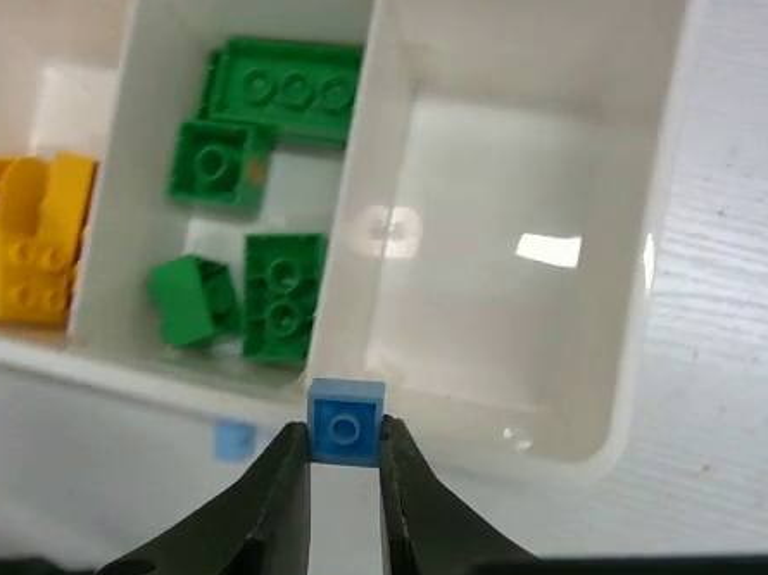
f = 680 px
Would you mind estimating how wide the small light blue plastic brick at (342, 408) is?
0.6 inches

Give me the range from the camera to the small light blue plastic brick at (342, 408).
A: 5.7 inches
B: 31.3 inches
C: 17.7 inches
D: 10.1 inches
A

